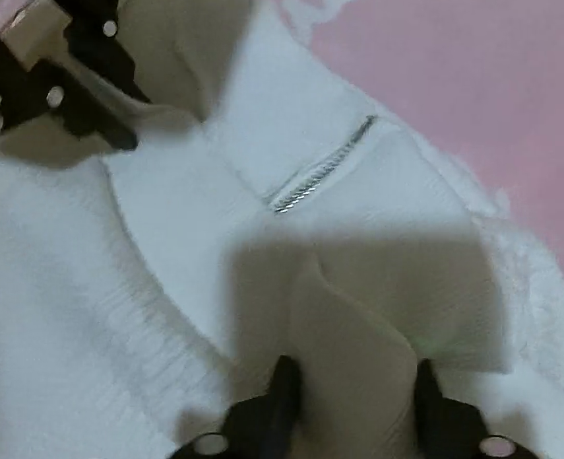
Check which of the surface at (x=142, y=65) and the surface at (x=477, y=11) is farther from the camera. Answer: the surface at (x=477, y=11)
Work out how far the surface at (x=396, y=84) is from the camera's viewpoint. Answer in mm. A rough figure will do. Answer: 218 millimeters
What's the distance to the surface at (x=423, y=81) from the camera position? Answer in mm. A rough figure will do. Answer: 215 millimeters
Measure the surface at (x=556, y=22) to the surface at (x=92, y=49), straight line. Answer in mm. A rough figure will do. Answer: 279 millimeters
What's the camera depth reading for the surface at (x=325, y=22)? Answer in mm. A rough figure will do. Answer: 244 millimeters
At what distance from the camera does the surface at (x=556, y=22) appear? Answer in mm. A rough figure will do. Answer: 208 millimeters
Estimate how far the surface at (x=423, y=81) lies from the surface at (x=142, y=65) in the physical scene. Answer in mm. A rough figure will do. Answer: 154 millimeters
